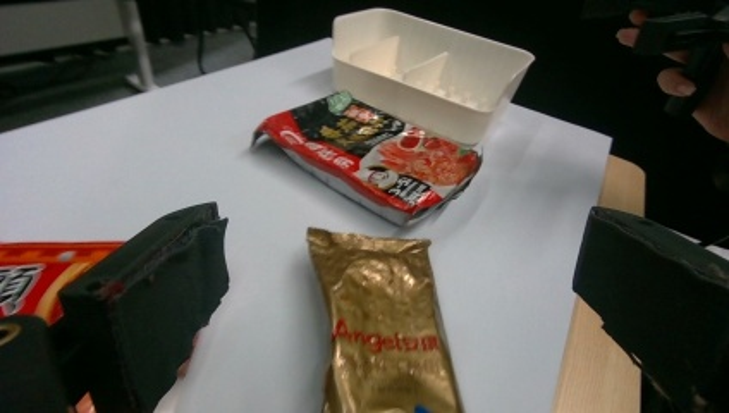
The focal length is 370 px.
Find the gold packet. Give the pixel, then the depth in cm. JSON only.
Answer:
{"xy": [387, 332], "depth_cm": 21.4}

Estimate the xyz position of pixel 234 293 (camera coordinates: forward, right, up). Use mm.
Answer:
(249, -87, -58)

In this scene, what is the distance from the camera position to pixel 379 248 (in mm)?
270

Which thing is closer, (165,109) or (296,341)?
(296,341)

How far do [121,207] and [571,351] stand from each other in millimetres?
351

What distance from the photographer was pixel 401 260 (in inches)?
10.13

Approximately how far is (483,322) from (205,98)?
396 mm

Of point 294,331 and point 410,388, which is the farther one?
point 294,331

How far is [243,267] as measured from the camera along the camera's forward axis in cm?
26.7

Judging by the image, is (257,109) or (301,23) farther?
(301,23)

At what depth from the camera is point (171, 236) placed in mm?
68

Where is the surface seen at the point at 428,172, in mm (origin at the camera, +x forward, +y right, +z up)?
(332, 57, 30)

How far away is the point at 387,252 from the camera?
0.869 ft

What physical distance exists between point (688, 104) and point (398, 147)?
0.841 feet

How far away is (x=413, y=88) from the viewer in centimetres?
43.6

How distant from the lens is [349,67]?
469 mm

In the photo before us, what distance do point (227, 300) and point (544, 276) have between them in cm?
24.4

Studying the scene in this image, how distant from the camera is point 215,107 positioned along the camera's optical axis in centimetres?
43.9
